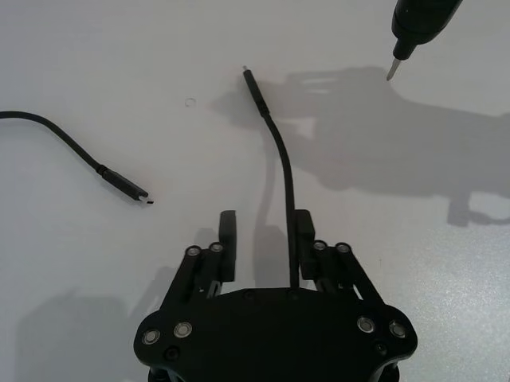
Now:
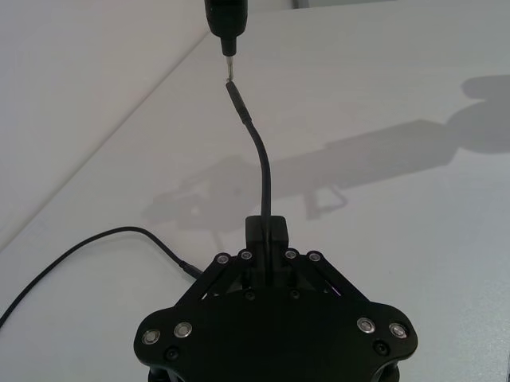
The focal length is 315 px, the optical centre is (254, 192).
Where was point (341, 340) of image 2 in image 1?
on the gripper
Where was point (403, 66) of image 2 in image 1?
out of view
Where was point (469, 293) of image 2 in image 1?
[470, 296]
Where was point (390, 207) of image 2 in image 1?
[398, 164]
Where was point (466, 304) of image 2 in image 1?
[465, 309]
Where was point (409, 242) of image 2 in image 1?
[412, 216]
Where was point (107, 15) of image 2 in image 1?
out of view
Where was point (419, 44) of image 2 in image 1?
out of view
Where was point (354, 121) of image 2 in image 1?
[371, 32]
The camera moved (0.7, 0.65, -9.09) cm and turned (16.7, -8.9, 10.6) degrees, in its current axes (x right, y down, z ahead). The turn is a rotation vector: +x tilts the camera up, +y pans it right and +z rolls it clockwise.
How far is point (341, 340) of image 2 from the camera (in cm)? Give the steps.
Same point in image 1: it moves with the camera, so can't triangulate
Depth by eye ≈ 9.5 cm
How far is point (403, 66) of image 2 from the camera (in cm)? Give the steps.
Same point in image 1: out of view, so can't triangulate
Depth by eye ≈ 46.2 cm
